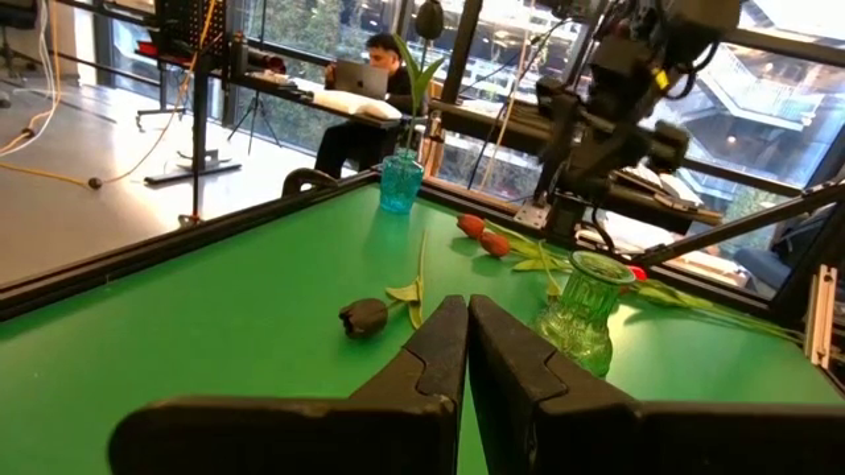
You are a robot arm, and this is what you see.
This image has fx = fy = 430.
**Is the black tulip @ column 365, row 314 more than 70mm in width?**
no

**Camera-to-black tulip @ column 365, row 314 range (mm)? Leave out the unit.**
391

